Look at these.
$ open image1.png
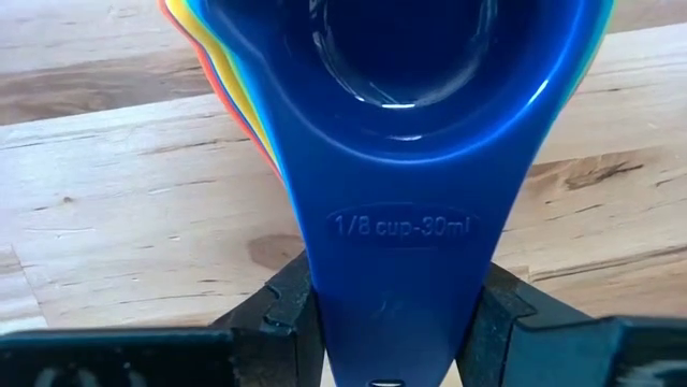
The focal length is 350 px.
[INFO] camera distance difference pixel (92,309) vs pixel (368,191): 0.084m
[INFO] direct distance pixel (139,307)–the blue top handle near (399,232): 0.136m
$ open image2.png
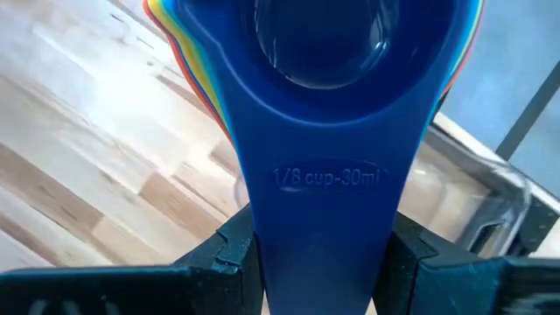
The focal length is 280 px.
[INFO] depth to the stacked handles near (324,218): 0.073m
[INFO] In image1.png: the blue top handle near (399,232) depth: 0.068m
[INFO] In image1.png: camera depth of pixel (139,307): 0.148m
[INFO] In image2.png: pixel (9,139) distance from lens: 0.352m
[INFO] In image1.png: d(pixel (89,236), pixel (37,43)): 0.071m
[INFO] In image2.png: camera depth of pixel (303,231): 0.076m
